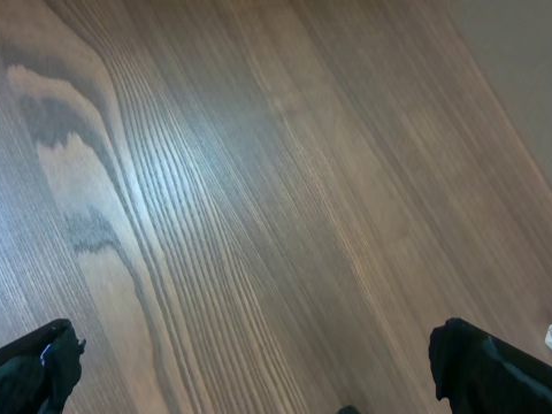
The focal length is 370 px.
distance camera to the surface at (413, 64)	58.5 centimeters
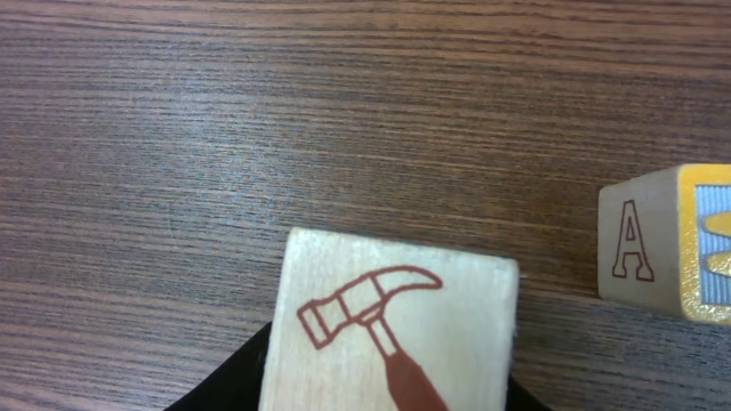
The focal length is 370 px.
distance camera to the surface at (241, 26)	12.3 centimeters
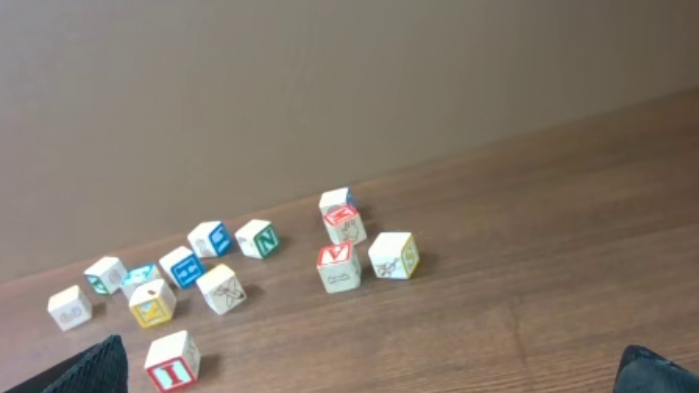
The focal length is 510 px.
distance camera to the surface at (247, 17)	55.7 centimeters
